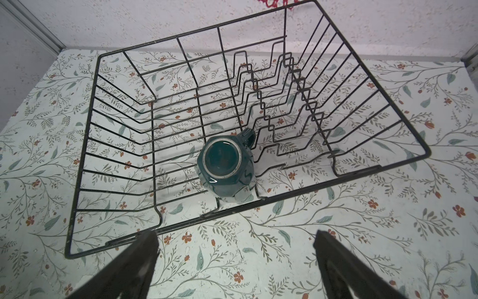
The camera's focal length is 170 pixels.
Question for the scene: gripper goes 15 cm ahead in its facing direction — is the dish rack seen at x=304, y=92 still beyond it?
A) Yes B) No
A
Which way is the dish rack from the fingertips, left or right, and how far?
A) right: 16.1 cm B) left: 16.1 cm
A
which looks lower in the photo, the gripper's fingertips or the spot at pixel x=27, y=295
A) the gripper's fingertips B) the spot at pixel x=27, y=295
B
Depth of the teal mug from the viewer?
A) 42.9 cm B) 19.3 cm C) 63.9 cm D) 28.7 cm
B
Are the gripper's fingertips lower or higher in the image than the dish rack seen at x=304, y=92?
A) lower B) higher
A
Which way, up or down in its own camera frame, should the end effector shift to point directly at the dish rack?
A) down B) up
B
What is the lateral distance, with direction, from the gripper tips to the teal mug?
Left: 1.2 cm
